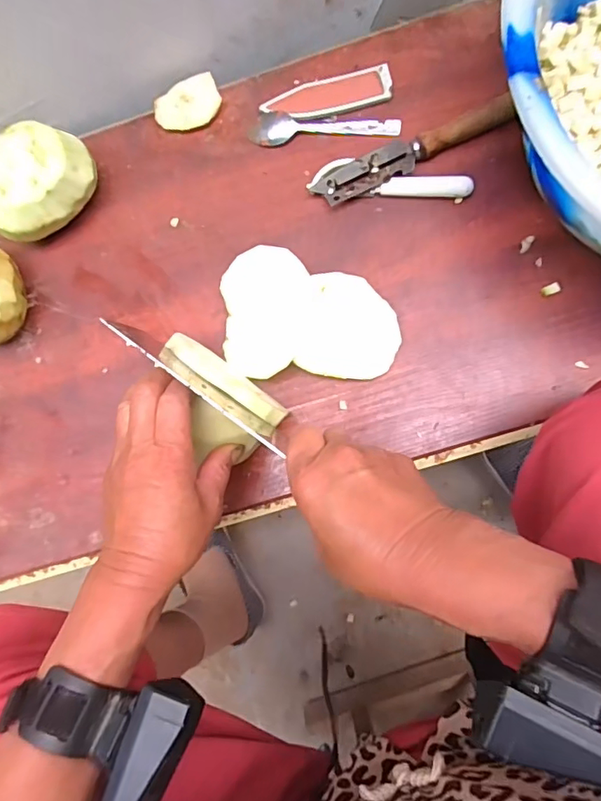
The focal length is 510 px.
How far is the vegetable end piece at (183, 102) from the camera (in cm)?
48.3
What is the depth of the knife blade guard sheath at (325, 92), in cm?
47.5
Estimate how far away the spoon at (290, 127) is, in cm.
48.1
